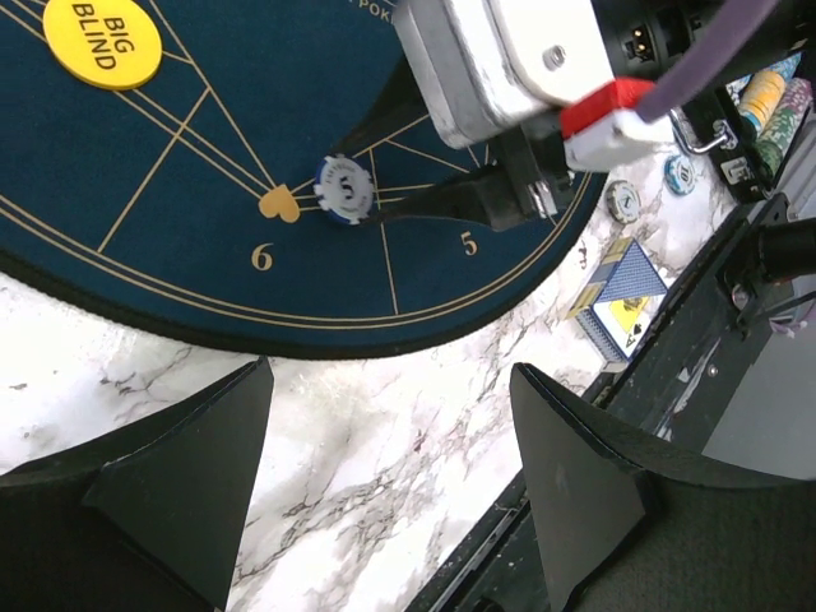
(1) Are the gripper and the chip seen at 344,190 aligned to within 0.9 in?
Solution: no
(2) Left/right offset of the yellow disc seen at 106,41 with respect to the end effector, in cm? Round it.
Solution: Probably 15 cm to the left.
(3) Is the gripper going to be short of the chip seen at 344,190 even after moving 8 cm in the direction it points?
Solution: yes
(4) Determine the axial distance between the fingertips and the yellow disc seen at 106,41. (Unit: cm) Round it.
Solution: 18 cm or so.
